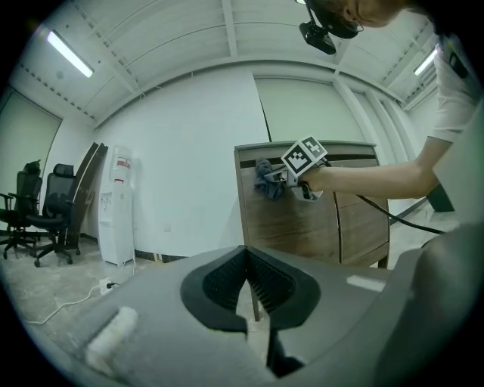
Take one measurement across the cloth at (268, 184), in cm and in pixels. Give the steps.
Physical size ≈ 13.9 cm
Edges: (255, 165), (278, 198)
Size in pixels = sqrt((278 - 255)^2 + (198 - 165)^2) = 40 px
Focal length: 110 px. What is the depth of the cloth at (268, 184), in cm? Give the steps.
Depth = focal length * physical size / size in pixels = 110 * 13.9 / 40 = 38.2 cm
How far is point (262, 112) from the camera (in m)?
1.051
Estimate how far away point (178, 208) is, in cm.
95.3
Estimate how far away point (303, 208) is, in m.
0.383
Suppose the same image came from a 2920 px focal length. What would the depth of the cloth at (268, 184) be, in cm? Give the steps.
Depth = focal length * physical size / size in pixels = 2920 * 13.9 / 40 = 1014.7 cm
